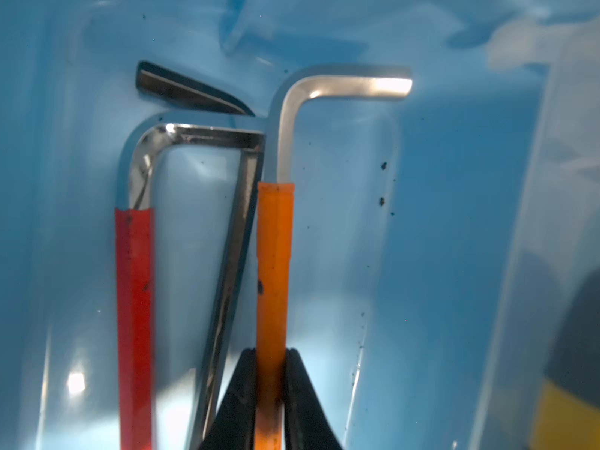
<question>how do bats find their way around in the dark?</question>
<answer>Most bats use echolocation, listening for echoes of their own calls.</answer>
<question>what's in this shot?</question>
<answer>A blue bin holding L-shaped hex keys, one with an orange sleeve, one with a red sleeve and a bare dark metal one, with dark gripper fingertips at the bottom edge.</answer>
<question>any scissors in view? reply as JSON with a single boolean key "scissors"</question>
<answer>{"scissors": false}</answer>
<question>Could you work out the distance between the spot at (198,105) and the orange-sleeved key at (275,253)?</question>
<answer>56 millimetres.</answer>
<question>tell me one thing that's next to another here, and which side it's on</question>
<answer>The red-sleeved key is to the left of the orange-sleeved one.</answer>
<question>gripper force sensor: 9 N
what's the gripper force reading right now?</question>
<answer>9 N</answer>
